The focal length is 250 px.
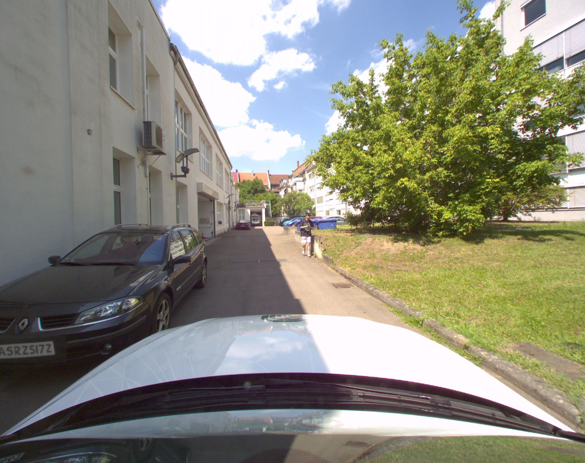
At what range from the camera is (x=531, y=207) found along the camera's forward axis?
16.0 metres

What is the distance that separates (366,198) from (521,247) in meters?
4.95

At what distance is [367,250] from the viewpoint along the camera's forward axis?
8447 mm

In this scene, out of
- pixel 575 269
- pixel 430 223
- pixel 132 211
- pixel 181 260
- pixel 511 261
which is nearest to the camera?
pixel 181 260

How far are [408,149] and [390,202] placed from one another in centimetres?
221

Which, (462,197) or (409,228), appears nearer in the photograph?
(462,197)

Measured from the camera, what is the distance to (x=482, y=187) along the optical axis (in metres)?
8.50

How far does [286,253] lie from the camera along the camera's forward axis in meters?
11.5

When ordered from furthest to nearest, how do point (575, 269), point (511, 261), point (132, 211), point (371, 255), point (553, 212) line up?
point (553, 212) > point (371, 255) > point (132, 211) > point (511, 261) > point (575, 269)

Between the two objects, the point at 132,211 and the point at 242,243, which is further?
the point at 242,243

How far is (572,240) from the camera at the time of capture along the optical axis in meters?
7.70

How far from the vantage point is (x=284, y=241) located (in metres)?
16.7

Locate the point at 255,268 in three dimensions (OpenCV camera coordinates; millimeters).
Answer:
(-1241, 1165, 8334)

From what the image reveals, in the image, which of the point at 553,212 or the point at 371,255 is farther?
the point at 553,212

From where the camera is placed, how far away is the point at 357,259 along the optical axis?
803 centimetres

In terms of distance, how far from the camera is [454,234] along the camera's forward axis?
30.5 ft

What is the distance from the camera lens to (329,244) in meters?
9.56

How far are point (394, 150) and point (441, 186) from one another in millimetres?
2794

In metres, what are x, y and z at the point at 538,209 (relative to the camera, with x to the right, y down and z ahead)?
(14.30, -1.29, 15.74)

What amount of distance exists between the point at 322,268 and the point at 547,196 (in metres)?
14.0

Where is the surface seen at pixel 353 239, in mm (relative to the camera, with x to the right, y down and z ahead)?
(2185, 293, 9550)

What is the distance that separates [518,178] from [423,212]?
9.61 ft

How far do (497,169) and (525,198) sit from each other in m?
7.66
